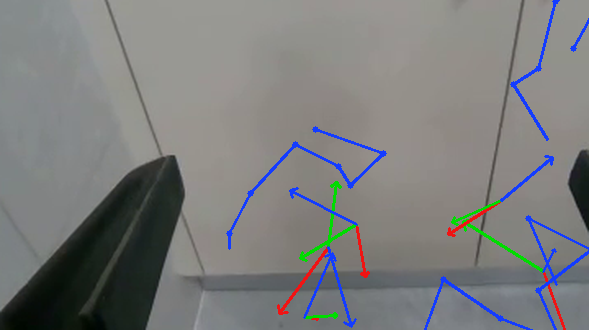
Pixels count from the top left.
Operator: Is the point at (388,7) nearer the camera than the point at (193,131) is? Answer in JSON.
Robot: {"answer": true}
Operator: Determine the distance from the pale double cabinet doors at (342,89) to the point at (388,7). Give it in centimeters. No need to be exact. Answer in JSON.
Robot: {"answer_cm": 10}
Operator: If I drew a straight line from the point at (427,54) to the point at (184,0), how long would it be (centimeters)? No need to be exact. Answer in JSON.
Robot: {"answer_cm": 24}
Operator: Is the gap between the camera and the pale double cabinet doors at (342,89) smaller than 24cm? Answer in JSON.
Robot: {"answer": false}
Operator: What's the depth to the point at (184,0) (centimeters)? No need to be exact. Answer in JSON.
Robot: {"answer_cm": 51}
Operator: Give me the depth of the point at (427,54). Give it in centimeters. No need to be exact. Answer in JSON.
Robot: {"answer_cm": 53}
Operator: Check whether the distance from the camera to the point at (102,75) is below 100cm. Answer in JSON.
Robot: {"answer": true}
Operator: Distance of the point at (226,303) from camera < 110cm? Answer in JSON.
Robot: {"answer": true}
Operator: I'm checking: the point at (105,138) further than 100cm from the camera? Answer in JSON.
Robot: {"answer": false}
